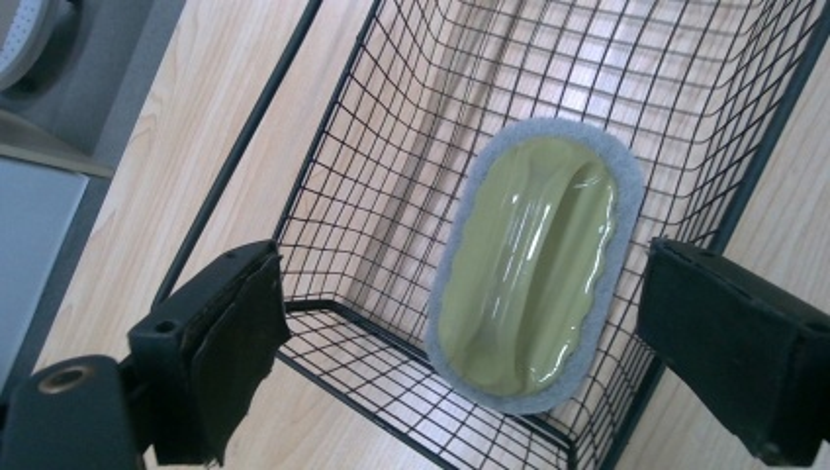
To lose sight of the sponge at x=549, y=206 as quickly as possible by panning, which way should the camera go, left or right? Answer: Left
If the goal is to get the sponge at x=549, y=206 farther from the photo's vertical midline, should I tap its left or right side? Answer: Left
